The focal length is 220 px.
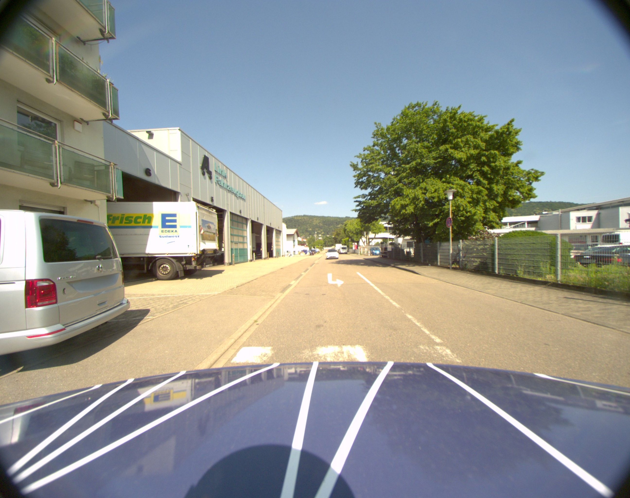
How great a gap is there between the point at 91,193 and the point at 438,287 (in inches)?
488

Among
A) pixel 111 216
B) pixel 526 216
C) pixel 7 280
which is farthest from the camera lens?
pixel 526 216

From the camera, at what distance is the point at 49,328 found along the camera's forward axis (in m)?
2.61

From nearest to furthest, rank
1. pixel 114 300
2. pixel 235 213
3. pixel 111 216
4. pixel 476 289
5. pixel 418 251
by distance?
1. pixel 114 300
2. pixel 476 289
3. pixel 111 216
4. pixel 418 251
5. pixel 235 213

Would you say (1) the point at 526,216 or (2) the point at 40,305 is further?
(1) the point at 526,216

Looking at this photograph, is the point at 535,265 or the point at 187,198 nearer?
the point at 535,265

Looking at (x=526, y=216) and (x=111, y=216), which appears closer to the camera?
(x=111, y=216)

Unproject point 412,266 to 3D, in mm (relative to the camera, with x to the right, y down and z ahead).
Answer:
(7276, 1111, 16661)

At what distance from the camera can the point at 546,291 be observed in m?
6.92

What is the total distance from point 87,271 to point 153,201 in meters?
12.1

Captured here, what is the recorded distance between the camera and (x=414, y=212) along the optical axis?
51.3ft

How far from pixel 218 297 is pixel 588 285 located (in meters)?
11.1

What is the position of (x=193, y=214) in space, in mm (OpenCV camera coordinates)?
(-5594, -1667, 10077)

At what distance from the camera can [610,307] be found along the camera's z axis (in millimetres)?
5210

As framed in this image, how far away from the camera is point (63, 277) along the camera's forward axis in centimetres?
280

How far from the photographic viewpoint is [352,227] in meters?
56.6

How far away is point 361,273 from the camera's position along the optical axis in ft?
44.8

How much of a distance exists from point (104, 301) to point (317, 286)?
7232 mm

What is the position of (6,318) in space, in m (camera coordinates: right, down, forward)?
(-3.28, 0.70, 2.34)

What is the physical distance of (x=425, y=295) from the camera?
294 inches

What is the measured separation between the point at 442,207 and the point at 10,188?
734 inches

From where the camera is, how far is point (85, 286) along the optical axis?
3.11m

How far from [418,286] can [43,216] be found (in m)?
13.0
